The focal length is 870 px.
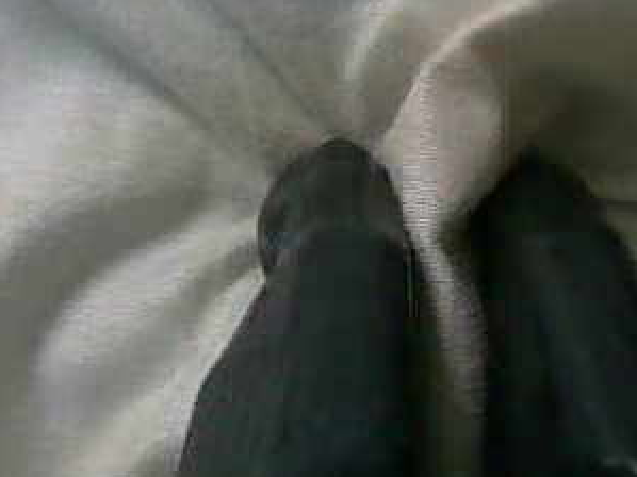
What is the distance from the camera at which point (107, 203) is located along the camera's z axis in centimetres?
9.6

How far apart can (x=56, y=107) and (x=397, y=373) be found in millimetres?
58

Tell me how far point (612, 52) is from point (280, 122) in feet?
0.126

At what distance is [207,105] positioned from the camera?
0.101m

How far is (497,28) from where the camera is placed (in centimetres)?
7.5

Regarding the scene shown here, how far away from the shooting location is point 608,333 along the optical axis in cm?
6.3

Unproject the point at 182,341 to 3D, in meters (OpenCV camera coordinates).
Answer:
(-0.014, 0.011, 0.094)

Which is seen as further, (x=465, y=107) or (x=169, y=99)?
(x=169, y=99)

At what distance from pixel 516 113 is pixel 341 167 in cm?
1.8

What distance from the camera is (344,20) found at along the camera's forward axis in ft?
0.299

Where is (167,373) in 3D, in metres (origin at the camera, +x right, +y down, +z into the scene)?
(-0.016, 0.014, 0.093)

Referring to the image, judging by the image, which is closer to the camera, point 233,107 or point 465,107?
point 465,107

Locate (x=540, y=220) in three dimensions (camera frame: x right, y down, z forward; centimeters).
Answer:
(1.9, -0.2, 7.3)

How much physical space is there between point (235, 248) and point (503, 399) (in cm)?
4.0

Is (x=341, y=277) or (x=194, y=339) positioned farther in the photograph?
(x=194, y=339)

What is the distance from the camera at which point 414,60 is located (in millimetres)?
84

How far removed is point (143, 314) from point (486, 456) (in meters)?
0.041

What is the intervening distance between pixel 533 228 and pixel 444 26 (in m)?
0.022

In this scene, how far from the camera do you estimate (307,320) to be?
0.211 ft

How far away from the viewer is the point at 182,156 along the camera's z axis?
10.0cm

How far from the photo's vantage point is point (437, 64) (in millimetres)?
77
